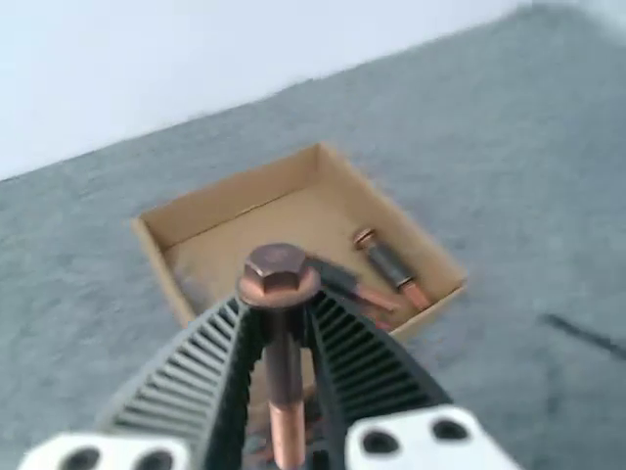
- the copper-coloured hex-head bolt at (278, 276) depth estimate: 11.0 cm.
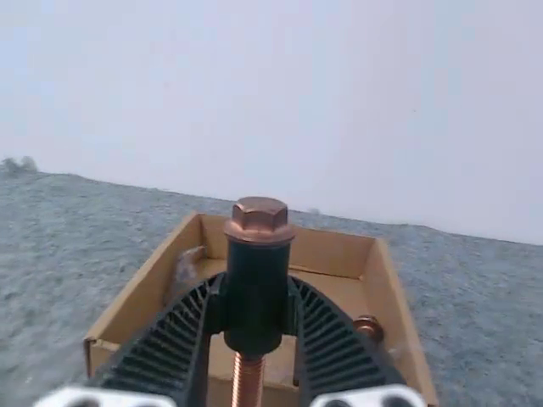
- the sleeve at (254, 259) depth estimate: 10.8 cm.
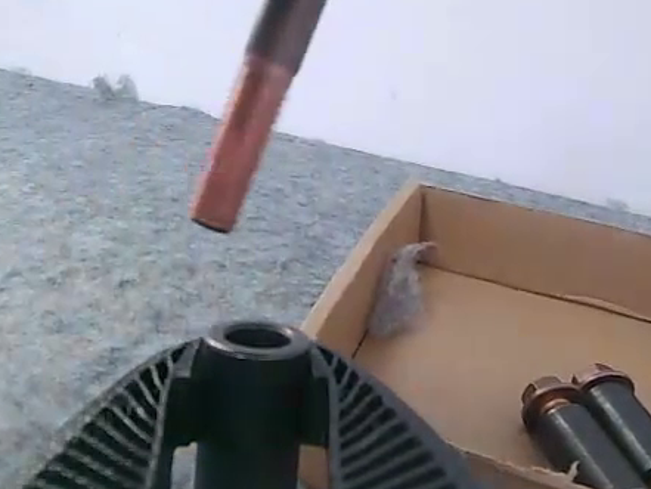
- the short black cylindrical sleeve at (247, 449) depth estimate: 11.9 cm.
